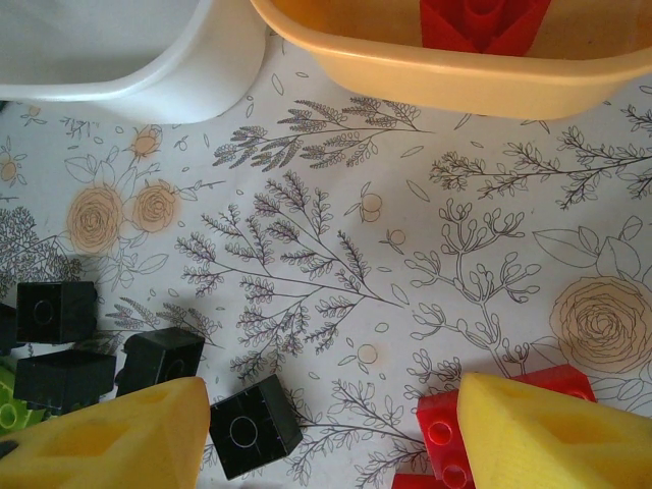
### Which side of the small black plastic cube @ <255, 428>, left or right in the image, would need padding to protect it from a sideways knock against the red lego @ <470, 25>?
right

### If the robot must leave behind whichever item appears nearer the top of the photo, which of the red lego @ <470, 25> or the small black plastic cube @ <255, 428> does it take?
the small black plastic cube

### If a curtain were drawn across the photo starting from the left edge, would the red block @ <435, 410> be hidden before the centre is?
no

### Mirror the photo across its vertical centre line. From the small black plastic cube @ <255, 428>, which way is the red lego @ <470, 25> now, right or left?
left

### Where, right or left, would the red block @ <435, 410> be in a top-bottom flipped copy of the picture?
right

